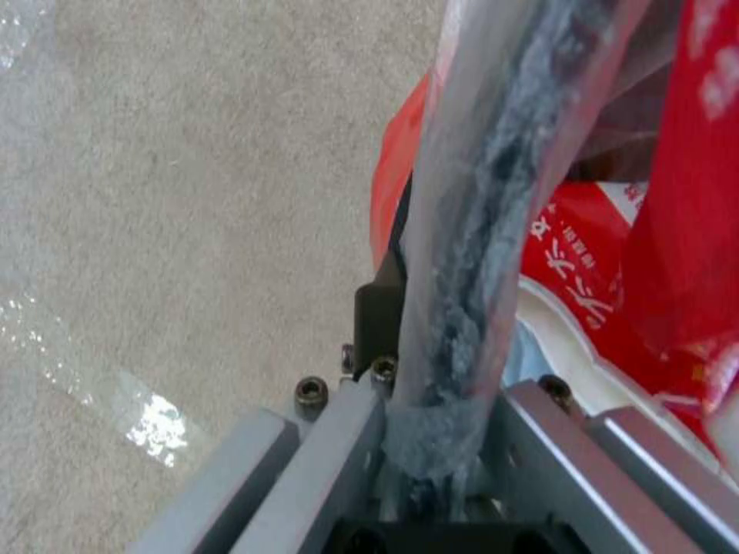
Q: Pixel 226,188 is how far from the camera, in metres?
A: Approximately 0.442m.
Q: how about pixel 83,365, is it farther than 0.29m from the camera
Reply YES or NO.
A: YES
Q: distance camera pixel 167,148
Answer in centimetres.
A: 43.3cm.
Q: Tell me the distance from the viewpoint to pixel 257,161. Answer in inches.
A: 17.8in.
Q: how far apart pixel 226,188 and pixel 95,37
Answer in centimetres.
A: It comes to 19.4cm.
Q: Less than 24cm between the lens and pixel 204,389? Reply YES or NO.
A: NO
